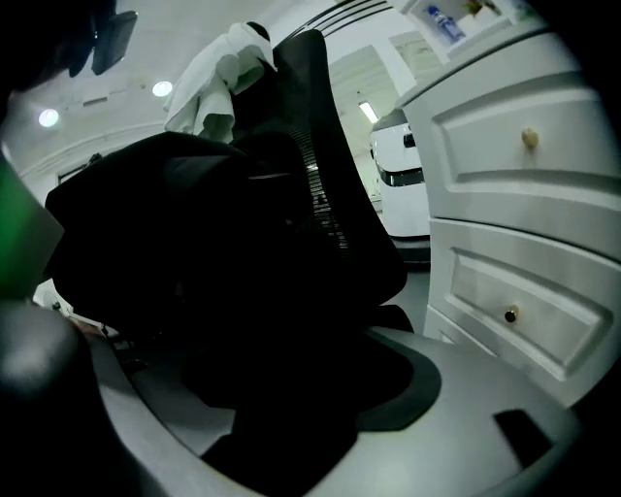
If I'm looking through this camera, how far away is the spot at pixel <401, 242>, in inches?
About 36.3 inches

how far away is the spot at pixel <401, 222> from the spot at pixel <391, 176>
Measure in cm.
About 31.4 centimetres

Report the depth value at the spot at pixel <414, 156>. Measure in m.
About 0.669 metres

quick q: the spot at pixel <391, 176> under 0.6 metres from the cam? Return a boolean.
False

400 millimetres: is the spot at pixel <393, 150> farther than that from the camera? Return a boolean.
True

